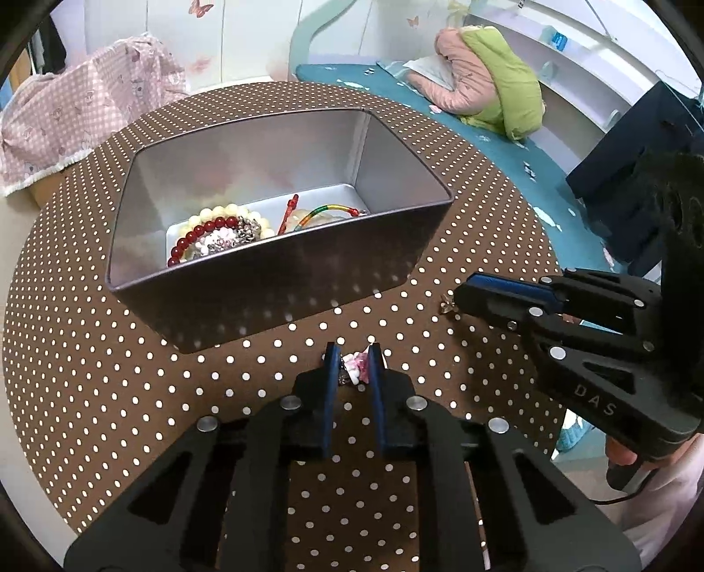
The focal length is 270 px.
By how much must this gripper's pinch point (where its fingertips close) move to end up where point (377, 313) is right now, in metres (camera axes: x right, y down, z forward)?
(0.015, -0.018, 0.021)

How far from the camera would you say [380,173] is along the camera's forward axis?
15.6 centimetres

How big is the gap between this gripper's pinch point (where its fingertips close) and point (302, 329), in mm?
29

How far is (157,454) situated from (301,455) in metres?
0.096

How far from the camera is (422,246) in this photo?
0.429ft

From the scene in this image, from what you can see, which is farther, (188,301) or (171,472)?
(188,301)

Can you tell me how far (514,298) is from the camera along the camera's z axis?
11.6 centimetres

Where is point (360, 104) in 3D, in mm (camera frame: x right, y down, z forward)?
(11, -236, 299)

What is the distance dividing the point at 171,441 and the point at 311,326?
0.099 meters

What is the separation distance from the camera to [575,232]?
75.5cm

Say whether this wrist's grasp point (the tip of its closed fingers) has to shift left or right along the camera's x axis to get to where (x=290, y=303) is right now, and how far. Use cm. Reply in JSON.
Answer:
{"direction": "left", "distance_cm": 2.8}

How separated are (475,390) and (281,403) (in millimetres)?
112

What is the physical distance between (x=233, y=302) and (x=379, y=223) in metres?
0.064

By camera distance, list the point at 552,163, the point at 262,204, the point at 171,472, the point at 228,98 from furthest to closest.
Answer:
the point at 552,163, the point at 228,98, the point at 262,204, the point at 171,472

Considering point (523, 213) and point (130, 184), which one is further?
point (523, 213)

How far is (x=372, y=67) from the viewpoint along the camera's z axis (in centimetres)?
124.9

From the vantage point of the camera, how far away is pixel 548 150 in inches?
43.81

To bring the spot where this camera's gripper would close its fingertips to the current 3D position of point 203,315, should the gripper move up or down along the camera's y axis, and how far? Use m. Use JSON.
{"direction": "up", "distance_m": 0.022}

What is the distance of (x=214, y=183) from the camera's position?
145 millimetres

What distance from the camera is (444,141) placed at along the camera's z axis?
280 millimetres

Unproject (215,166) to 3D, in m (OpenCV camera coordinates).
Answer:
(-0.081, -0.070, 0.135)

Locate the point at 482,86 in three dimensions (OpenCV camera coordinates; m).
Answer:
(0.579, -0.872, 0.851)

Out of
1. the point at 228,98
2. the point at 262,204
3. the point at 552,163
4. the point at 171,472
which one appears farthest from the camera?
the point at 552,163

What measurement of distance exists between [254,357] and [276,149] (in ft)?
0.395

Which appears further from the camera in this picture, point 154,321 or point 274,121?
point 274,121

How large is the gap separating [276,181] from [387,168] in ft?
0.246

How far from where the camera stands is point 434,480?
46 millimetres
